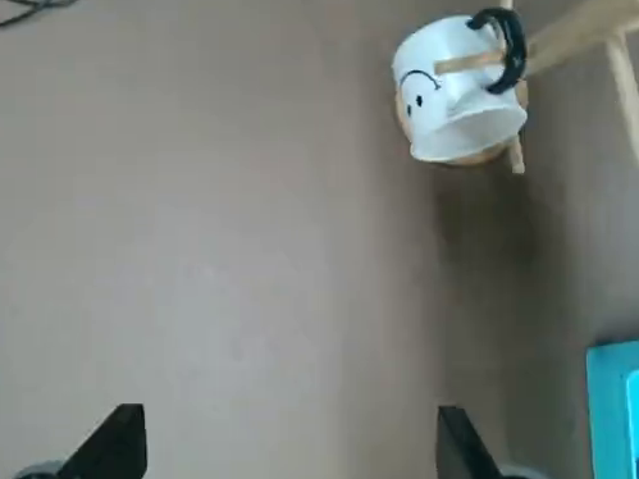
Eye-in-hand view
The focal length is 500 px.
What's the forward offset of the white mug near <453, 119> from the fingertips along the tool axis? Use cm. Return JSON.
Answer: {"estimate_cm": 24.3}
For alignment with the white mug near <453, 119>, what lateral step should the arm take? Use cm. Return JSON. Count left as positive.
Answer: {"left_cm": -10.6}
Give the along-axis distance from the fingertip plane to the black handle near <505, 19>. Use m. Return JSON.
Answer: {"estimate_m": 0.222}
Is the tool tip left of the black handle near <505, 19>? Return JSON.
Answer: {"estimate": true}
